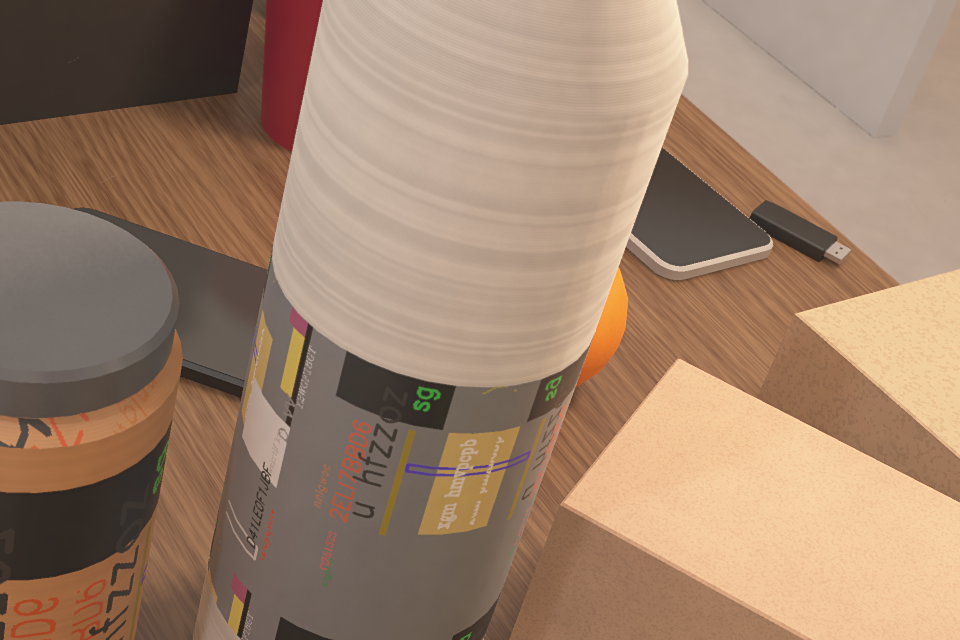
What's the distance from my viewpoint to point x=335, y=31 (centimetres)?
Around 36.2 cm.
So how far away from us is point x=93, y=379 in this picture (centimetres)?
Around 38.5 cm.
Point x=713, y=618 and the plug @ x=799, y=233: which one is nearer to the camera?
Point x=713, y=618.
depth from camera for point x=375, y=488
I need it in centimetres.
Around 40.9 cm.
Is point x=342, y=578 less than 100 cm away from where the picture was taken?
Yes.
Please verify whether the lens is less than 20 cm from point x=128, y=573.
No.
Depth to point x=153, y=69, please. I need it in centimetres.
Around 74.6 cm.
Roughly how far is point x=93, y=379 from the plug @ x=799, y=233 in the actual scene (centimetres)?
Around 48.4 cm.
